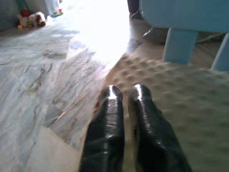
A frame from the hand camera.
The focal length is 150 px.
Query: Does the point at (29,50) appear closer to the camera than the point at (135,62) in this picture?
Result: no
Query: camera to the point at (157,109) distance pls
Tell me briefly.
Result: Somewhere near 7.3 cm.
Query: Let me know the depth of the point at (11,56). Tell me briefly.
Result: Roughly 107.3 cm.
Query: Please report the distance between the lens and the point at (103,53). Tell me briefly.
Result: About 106.1 cm.
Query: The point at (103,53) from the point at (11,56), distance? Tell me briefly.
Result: Approximately 68.4 cm.
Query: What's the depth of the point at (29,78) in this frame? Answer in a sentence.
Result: The depth is 89.6 cm.
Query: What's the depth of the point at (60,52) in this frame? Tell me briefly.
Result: About 108.9 cm from the camera.
